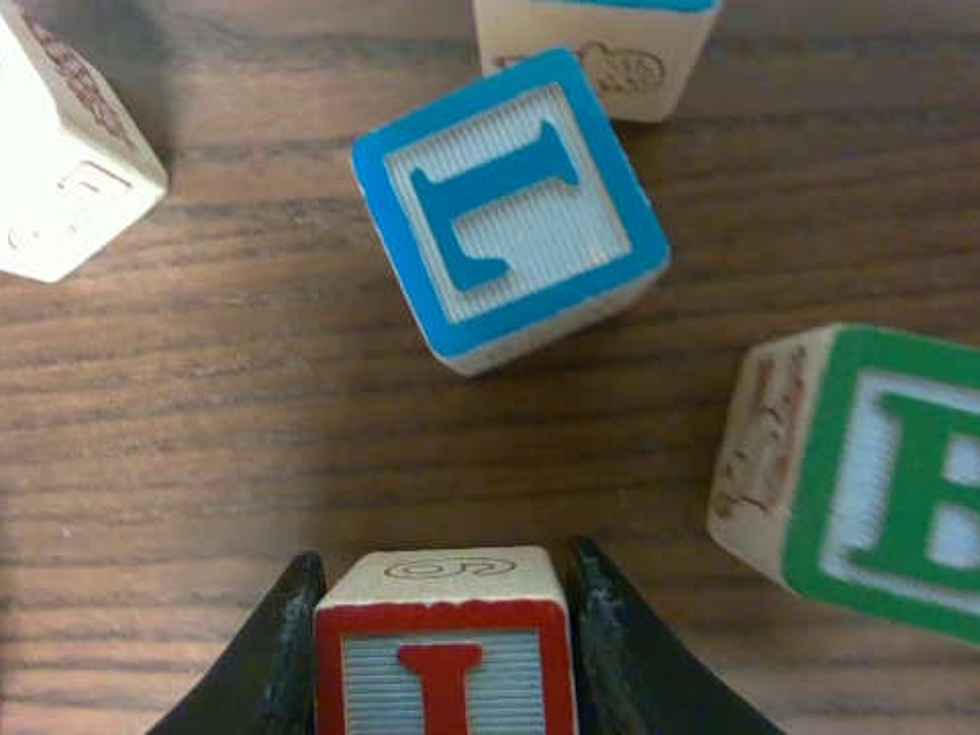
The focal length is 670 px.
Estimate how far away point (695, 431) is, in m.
0.102
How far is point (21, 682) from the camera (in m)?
0.115
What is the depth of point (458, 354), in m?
0.078
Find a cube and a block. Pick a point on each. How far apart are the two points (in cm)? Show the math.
Cube: at (444, 656), depth ~ 7.5 cm
Block: at (897, 499), depth ~ 6.9 cm
Gap across the image ~ 5.1 cm
Depth gap = 7.5 - 6.9 = 0.6 cm
Straight-line distance = sqrt(gap across the image**2 + depth gap**2) = sqrt(5.1**2 + 0.6**2) = 5.1 cm
